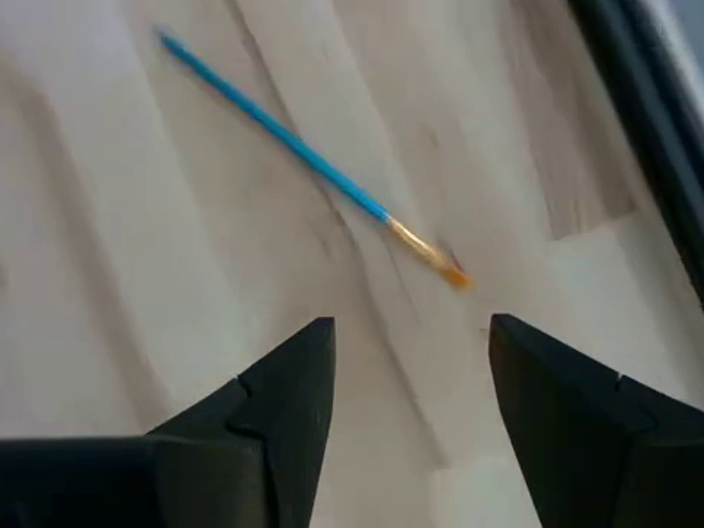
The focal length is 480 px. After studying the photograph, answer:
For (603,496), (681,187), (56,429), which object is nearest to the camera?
(603,496)

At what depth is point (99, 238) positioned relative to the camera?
21.4cm

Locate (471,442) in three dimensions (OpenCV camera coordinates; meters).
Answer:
(0.051, 0.075, 0.199)

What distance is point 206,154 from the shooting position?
215mm

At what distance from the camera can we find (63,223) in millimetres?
216

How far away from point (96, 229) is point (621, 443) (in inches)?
8.56

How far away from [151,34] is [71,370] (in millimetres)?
153

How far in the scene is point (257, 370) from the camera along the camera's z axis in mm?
80

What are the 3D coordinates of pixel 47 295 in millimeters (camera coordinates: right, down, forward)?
(-132, 14, 213)

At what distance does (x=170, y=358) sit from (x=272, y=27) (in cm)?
15.4

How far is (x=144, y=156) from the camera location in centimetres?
21.6

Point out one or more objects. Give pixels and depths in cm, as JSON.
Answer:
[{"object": "blue-handled paintbrush", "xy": [277, 132], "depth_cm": 21.4}]

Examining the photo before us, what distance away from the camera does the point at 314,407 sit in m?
0.09

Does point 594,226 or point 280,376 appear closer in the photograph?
point 280,376

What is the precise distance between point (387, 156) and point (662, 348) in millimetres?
145

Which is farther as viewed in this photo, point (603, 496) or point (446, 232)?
point (446, 232)

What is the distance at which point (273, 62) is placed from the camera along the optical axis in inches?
8.55

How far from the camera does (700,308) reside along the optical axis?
19.8cm
